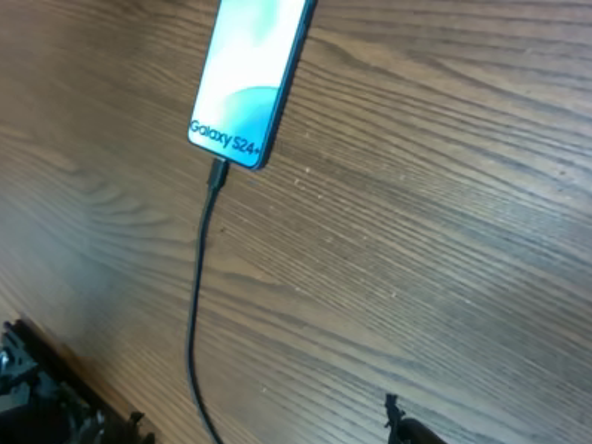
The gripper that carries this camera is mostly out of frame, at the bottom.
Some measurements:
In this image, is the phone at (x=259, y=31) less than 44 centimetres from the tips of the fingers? Yes.
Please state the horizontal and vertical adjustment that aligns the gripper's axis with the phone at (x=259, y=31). 0.7 centimetres to the left, 8.0 centimetres up.
